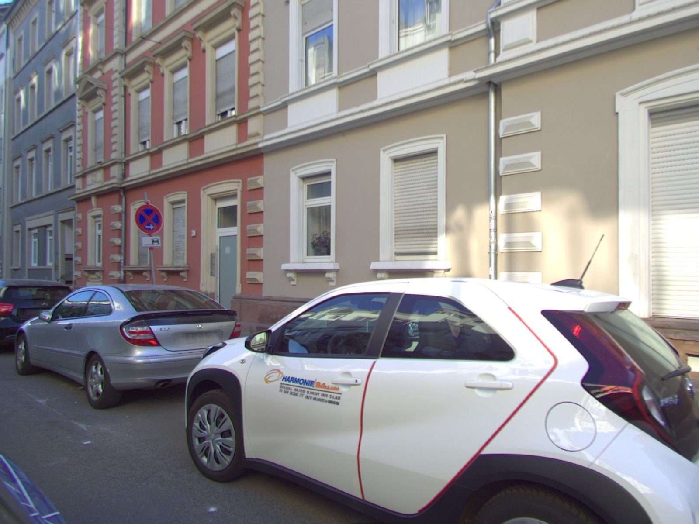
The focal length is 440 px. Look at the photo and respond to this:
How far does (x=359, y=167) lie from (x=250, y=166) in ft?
11.0

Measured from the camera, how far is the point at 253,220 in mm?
10187

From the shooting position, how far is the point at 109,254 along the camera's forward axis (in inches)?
593

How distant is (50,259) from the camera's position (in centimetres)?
2061

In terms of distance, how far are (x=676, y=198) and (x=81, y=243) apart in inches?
719

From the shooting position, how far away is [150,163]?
44.7 ft

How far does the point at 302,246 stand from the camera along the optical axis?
9306 millimetres

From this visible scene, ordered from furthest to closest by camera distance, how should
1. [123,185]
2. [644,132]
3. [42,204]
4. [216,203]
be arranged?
[42,204] > [123,185] > [216,203] > [644,132]

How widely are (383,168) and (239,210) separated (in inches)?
231

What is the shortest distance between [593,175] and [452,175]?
82.5 inches

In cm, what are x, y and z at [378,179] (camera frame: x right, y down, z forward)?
(52, -144, 780)

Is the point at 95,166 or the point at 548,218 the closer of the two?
the point at 548,218

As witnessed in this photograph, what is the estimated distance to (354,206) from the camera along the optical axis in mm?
8159

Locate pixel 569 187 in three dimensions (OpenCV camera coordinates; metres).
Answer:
(2.85, -0.94, 5.55)

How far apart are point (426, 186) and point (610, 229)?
117 inches

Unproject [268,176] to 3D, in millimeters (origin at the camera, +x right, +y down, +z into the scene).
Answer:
(-1825, -1880, 9848)

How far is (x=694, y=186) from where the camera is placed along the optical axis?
4.91m

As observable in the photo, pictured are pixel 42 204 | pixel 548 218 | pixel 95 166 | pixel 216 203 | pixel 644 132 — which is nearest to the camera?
pixel 644 132

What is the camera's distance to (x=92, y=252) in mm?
16311

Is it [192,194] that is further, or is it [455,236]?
[192,194]

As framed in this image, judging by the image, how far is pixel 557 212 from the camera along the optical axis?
562 cm

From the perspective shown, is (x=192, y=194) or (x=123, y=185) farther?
(x=123, y=185)

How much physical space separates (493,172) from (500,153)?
290 mm
